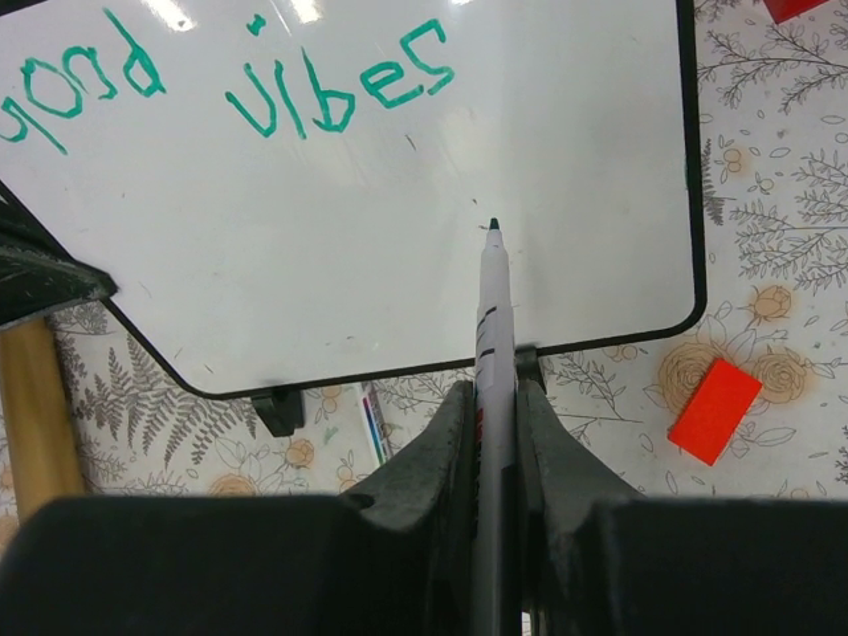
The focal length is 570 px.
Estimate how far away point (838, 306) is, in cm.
30.0
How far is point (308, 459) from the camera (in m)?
0.351
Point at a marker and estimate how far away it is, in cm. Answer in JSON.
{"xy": [496, 376], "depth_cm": 13.6}
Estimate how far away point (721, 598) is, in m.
0.030
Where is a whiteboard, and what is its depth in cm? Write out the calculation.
Pixel: (277, 208)
Opposite edges: (11, 198), (698, 198)
Size in pixels = 698 - 11 = 687 px
Physical size: about 30.4 cm
Distance = focal length * physical size / size in pixels = 570 * 30.4 / 687 = 25.2 cm
